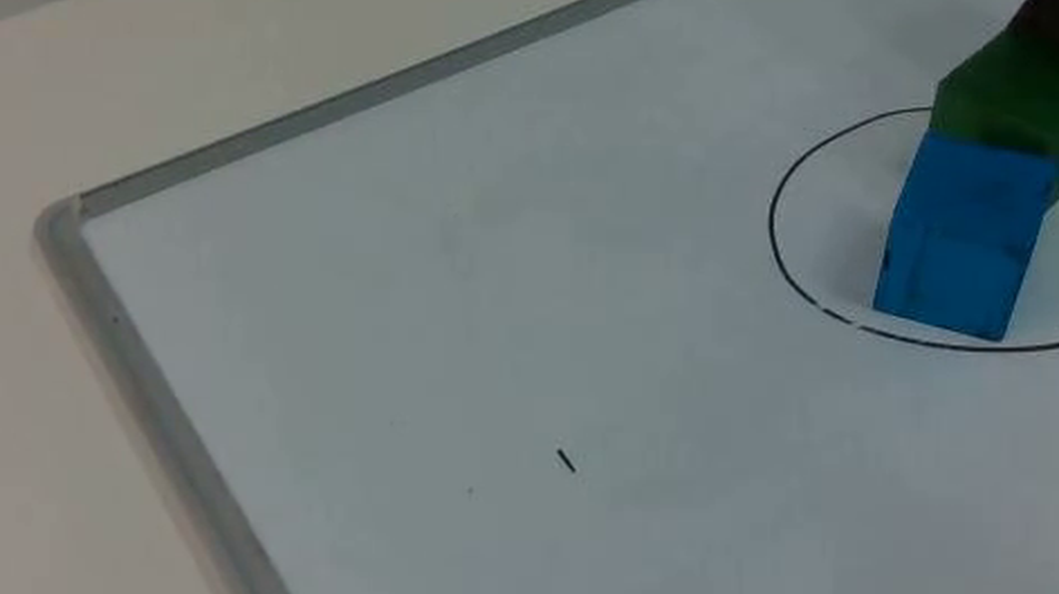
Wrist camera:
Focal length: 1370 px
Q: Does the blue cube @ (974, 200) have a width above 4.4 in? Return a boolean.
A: False
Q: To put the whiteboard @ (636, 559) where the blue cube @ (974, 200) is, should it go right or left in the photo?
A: right
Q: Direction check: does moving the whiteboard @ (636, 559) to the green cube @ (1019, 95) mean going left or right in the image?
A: right
